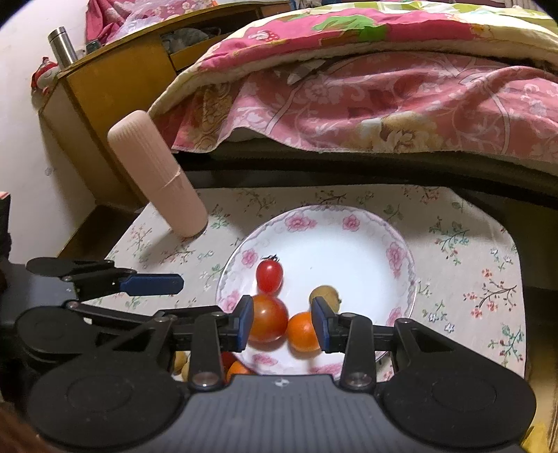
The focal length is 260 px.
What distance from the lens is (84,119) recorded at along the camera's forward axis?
498 millimetres

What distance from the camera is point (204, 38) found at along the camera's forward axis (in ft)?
2.387

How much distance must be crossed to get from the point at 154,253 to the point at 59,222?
87.4cm

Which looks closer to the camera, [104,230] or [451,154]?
[451,154]

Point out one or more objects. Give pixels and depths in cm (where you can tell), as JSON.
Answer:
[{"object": "small red cherry tomato", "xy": [268, 275], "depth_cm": 24.9}, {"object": "tan longan", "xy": [325, 295]}, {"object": "pink quilt", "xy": [383, 87], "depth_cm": 19.7}, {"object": "large orange-red tomato", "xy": [266, 322], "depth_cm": 20.0}, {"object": "steel flask", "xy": [62, 44]}, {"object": "wooden cabinet", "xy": [105, 80], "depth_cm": 49.6}]

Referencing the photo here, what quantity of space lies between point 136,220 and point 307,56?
40.4cm

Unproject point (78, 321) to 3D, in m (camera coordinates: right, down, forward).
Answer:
(-0.108, 0.042, 0.102)

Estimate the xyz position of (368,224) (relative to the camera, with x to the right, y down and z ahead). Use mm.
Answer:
(86, -17, 249)

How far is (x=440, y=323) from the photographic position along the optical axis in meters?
0.188

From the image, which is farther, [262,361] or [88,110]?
[88,110]

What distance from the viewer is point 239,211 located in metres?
0.368

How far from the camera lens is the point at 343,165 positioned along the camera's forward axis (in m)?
0.278

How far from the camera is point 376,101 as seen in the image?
208mm

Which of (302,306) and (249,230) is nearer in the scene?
(302,306)

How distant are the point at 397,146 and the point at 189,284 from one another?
27.8 centimetres

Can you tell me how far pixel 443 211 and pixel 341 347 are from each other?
20.8cm

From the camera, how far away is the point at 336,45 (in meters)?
0.194

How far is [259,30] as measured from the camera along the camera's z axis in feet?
0.802
